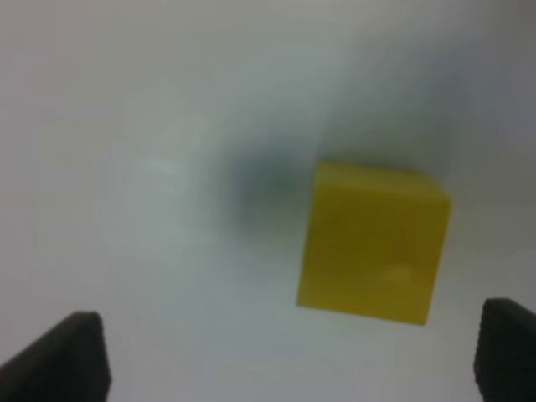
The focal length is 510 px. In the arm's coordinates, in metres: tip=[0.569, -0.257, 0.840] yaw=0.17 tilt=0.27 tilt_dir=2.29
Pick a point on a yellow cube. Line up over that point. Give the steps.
Yellow cube: pixel (372, 244)
Where the gripper would land: (296, 258)
Error right in the picture ≈ 0.023 m
Error up in the picture ≈ 0.014 m
Picture right, in the arm's axes = (cos(yaw), sin(yaw)) = (cos(0.17), sin(0.17)) = (0.986, 0.169)
Picture up, in the arm's axes = (-sin(yaw), cos(yaw)) = (-0.169, 0.986)
Move = error right · picture right + error up · picture up = 0.023 · (0.986, 0.169) + 0.014 · (-0.169, 0.986) = (0.020, 0.018) m
New position = tip + move = (0.569, -0.257) + (0.020, 0.018) = (0.589, -0.239) m
Length of the move = √(0.020² + 0.018²) = 0.027 m
Lined up to begin with (within 0.02 m)? 0.027 ≥ 0.02, so no
